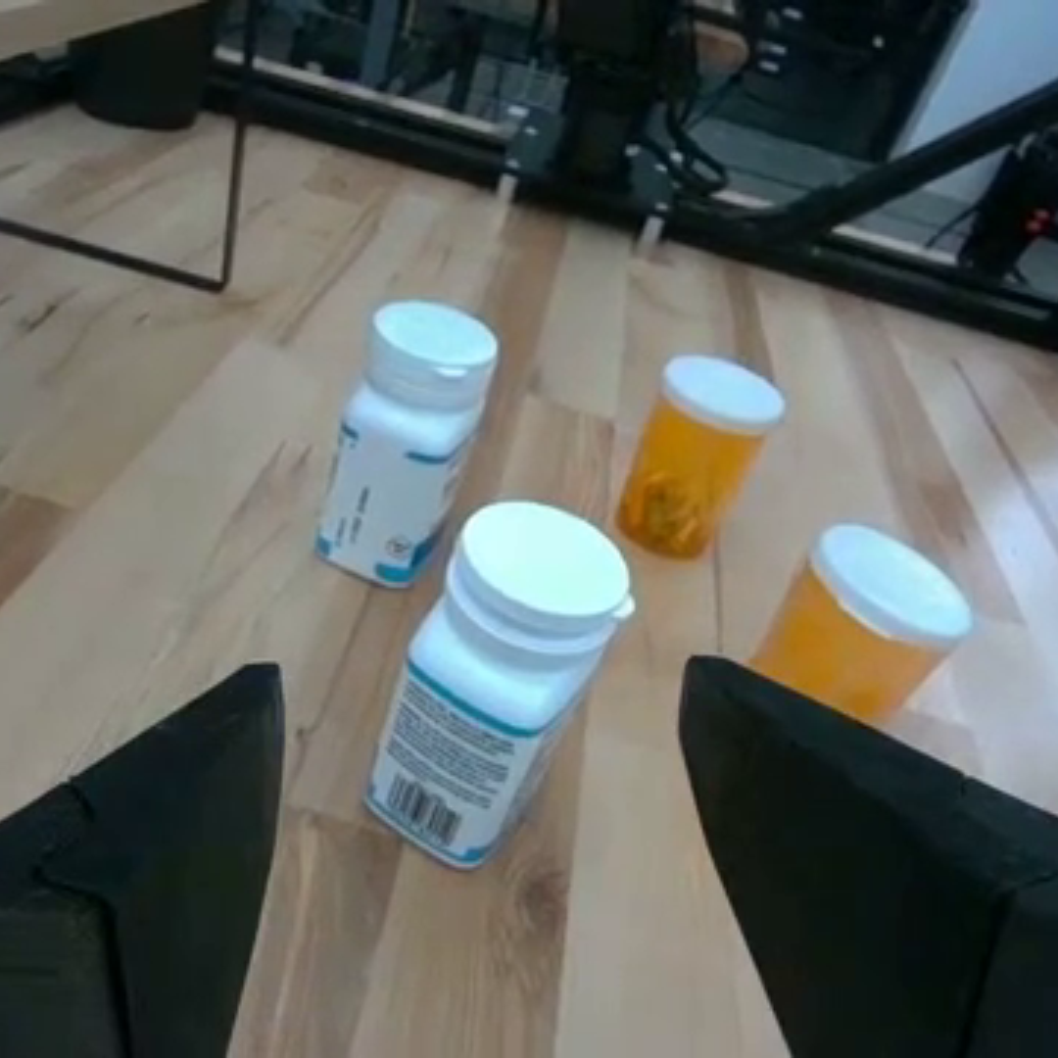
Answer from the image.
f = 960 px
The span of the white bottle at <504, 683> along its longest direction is 9.3 cm.
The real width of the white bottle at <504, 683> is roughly 4.1 cm.
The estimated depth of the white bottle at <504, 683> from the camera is 20.8 cm.
